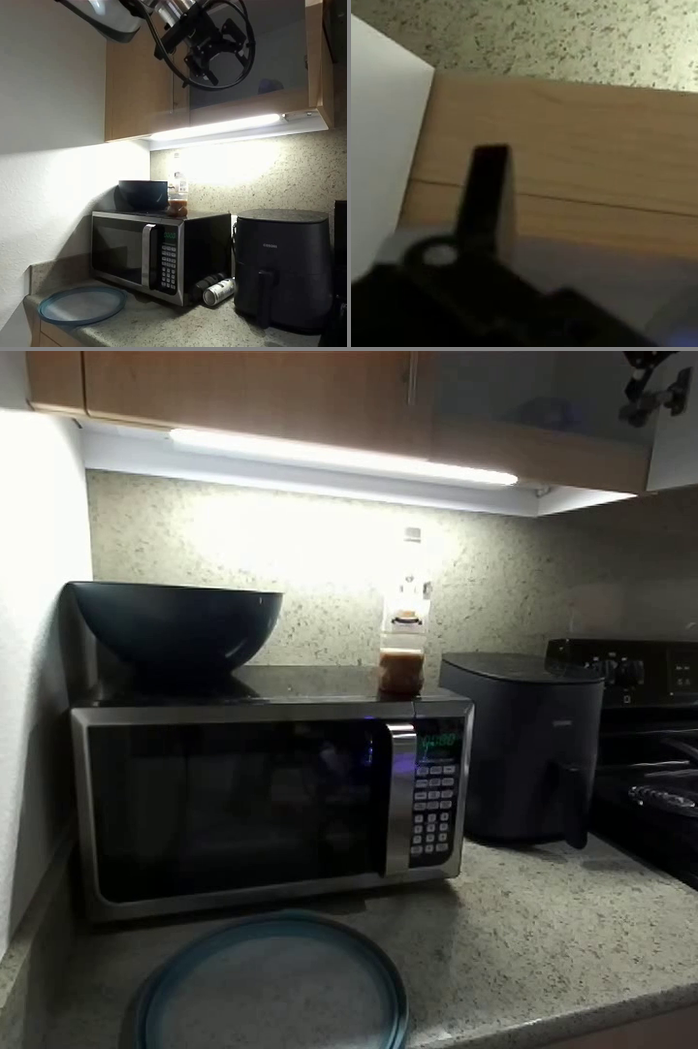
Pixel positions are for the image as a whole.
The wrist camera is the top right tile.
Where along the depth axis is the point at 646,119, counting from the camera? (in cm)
Looks like 33.4 cm.
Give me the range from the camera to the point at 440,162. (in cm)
The camera is 35.4 cm from the point at 440,162.
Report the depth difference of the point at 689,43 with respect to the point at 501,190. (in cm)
Something like 50.1 cm.
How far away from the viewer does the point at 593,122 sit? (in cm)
That's 33.9 cm.
